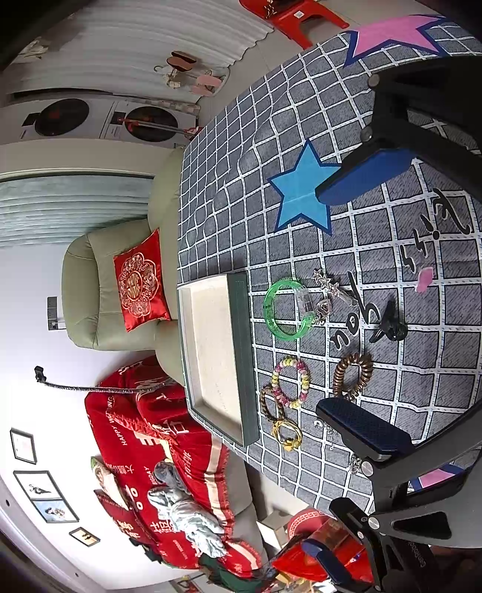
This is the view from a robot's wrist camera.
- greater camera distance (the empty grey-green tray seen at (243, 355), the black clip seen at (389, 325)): the empty grey-green tray
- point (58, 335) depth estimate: 49.0 inches
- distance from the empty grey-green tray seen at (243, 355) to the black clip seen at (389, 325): 8.7 inches
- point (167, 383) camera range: 36.8 inches
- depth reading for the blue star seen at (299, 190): 10.2 inches
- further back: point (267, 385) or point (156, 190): point (156, 190)
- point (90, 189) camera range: 34.7 inches
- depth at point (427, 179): 5.5 inches
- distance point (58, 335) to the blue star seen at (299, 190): 73.2 inches
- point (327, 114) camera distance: 8.2 inches
